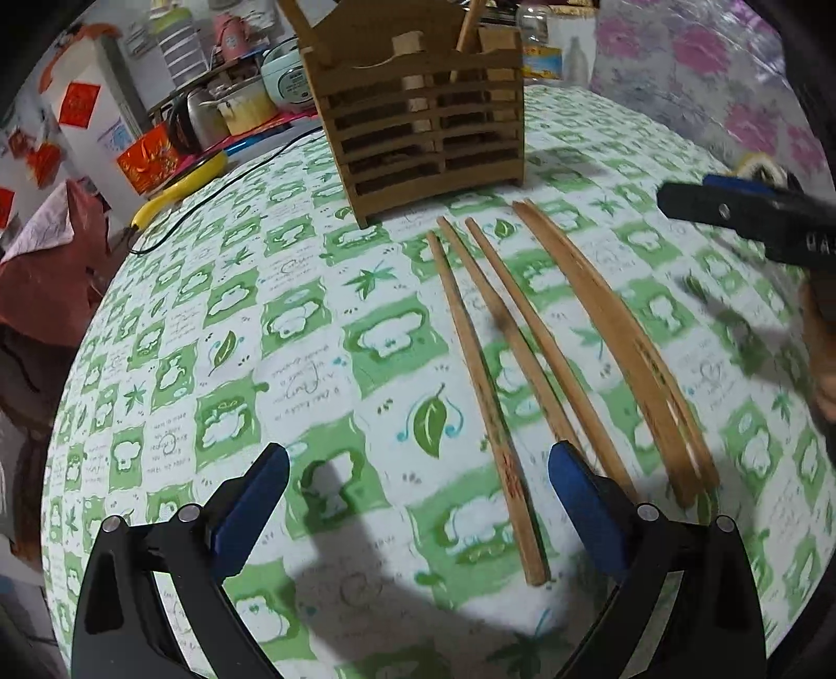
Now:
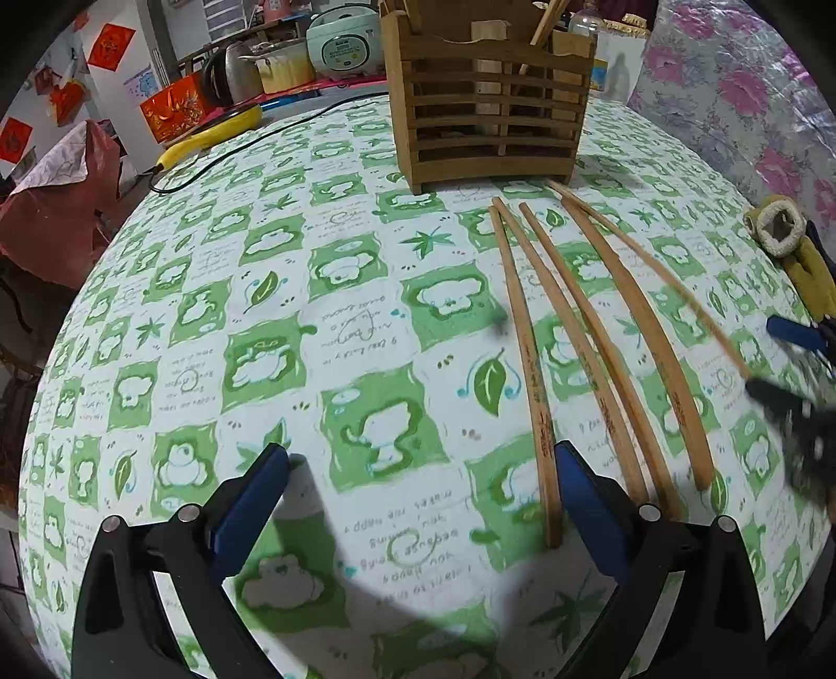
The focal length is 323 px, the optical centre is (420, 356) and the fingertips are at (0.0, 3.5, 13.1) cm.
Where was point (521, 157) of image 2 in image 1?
[464, 169]
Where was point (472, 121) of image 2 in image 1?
[405, 143]
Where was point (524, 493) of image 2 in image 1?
[468, 534]
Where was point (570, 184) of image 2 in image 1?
[524, 185]
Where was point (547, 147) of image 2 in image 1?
[492, 152]
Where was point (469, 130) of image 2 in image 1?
[411, 151]
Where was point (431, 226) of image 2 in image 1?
[374, 262]
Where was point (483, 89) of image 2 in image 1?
[408, 108]
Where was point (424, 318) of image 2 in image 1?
[364, 364]
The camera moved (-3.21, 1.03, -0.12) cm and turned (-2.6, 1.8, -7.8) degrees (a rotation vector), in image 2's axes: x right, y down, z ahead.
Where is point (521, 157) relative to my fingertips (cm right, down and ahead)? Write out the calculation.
In image 1: (464, 169)
Lens distortion: too large to triangulate
Depth by eye ≈ 20.2 cm
Right of the camera ≈ 7.7 cm
Down from the camera ≈ -15.0 cm
Offset = (right, down, depth) - fingertips = (7.7, -15.0, 20.2) - (0.0, 3.5, 13.1) = (7.7, -18.5, 7.1) cm
Between the fingers? no
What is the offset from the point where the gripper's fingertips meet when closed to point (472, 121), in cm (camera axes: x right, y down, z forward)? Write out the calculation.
In image 1: (405, 143)
Lens distortion: too large to triangulate
Depth by eye ≈ 17.3 cm
Right of the camera ≈ 3.5 cm
Down from the camera ≈ -15.8 cm
Offset = (right, down, depth) - fingertips = (3.5, -15.8, 17.3) - (0.0, 3.5, 13.1) = (3.5, -19.3, 4.2) cm
Between the fingers? no
